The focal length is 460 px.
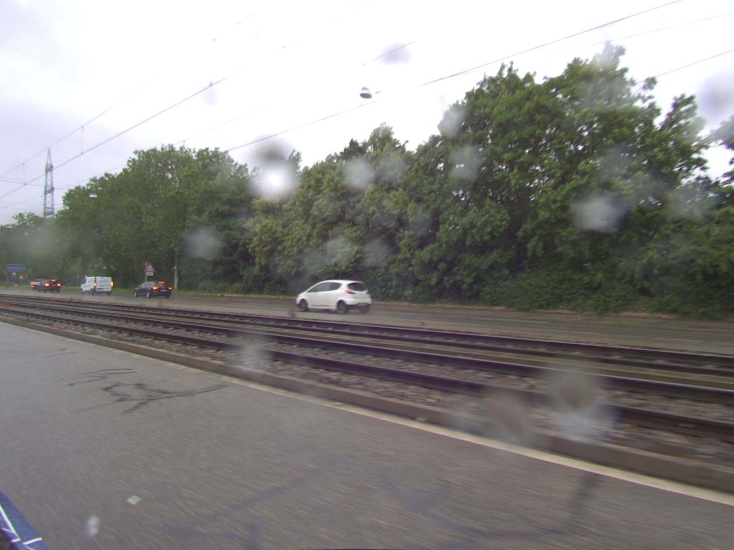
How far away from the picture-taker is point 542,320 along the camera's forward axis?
22.1 meters

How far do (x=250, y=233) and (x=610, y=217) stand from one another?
1111 inches

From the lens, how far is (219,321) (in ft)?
55.6

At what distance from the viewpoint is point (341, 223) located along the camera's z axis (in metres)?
33.9

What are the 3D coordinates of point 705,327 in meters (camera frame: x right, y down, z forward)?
(12.83, 1.95, 17.61)

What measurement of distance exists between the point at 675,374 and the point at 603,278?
14957mm

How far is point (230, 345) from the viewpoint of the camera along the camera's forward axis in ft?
35.8

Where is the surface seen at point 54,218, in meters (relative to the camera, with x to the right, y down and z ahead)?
(-51.93, -9.08, 74.93)

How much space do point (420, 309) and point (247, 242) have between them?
2002 cm

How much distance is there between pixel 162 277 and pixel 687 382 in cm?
6021

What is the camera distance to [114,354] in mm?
9530

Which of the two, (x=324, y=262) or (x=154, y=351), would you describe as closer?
(x=154, y=351)

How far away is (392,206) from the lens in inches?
1152

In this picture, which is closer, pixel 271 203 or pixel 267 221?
pixel 267 221

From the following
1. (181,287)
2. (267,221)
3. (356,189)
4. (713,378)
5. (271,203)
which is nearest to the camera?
(713,378)

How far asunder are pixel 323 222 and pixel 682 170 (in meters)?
20.9

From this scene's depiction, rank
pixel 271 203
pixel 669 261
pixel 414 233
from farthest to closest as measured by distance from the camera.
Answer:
pixel 271 203
pixel 414 233
pixel 669 261

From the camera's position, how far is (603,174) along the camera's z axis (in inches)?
818

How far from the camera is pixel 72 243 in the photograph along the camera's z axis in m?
67.3

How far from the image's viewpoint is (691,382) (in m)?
6.57

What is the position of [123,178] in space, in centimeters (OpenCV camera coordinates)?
(-3134, -1207, 5827)

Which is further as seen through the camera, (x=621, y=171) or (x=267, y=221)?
(x=267, y=221)

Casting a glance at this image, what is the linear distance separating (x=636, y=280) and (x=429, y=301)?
11115mm
